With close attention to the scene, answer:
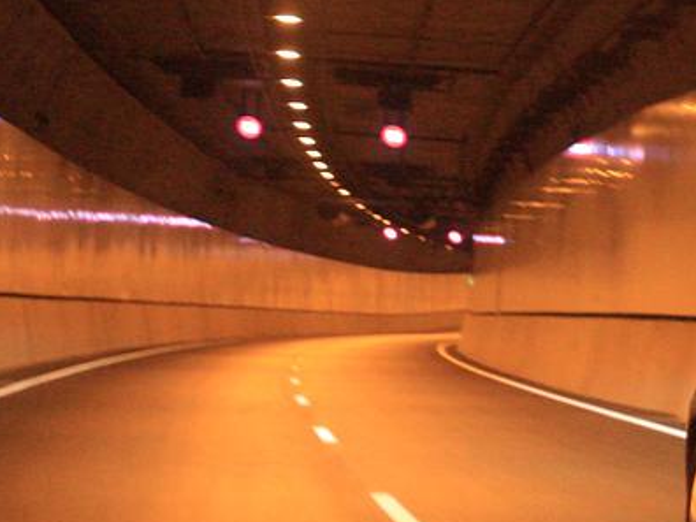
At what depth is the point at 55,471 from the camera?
57.2 ft

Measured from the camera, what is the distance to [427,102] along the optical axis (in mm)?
57459

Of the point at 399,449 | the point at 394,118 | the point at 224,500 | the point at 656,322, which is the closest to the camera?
the point at 224,500

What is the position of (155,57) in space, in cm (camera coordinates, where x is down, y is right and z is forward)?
(-390, -366, 4901)

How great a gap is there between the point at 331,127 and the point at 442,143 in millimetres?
5665

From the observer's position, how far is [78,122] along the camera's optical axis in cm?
5403

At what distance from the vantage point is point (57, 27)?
44791 millimetres

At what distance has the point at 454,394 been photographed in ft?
111

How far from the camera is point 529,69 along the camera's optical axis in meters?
47.7

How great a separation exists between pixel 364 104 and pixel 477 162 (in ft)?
41.3

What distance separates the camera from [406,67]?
49.1m

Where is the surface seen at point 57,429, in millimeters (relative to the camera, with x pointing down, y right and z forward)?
(1442, -2475, 22234)

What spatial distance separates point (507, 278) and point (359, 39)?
1420cm

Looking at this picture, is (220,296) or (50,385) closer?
(50,385)

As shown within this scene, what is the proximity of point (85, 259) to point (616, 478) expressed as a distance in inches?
1394

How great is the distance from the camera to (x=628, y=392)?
32.4 m

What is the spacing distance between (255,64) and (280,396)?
19739mm

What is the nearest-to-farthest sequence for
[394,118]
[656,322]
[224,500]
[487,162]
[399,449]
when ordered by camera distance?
[224,500], [399,449], [656,322], [394,118], [487,162]

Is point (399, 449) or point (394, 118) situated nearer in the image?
point (399, 449)

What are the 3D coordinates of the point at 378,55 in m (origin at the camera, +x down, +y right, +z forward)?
(-3.82, 0.57, 47.20)

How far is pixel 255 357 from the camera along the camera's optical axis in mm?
49001

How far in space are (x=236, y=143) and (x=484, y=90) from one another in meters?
16.6
